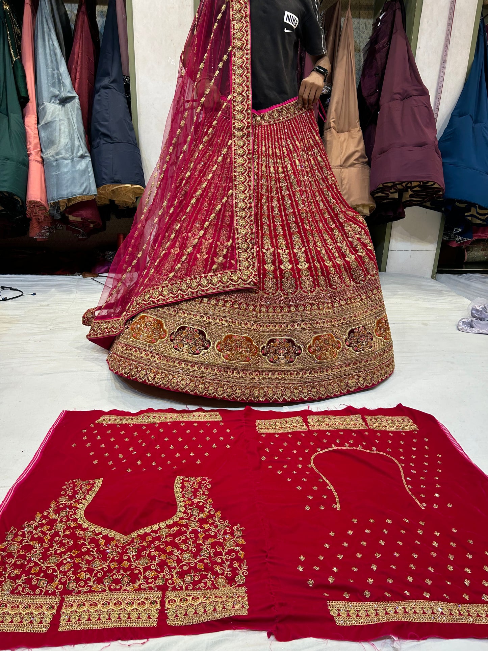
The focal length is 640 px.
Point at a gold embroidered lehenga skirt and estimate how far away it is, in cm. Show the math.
Position in the image: (290, 298)
Edges: (217, 397), (337, 186)
Span in pixels = sqrt((337 - 217)^2 + (397 - 186)^2) = 243 px
Real span: about 77.9 cm
Distance = focal length * real span / span in pixels = 640 * 77.9 / 243 = 205.2 cm
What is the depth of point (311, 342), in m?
2.03
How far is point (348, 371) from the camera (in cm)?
208.9
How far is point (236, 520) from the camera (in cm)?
151.3
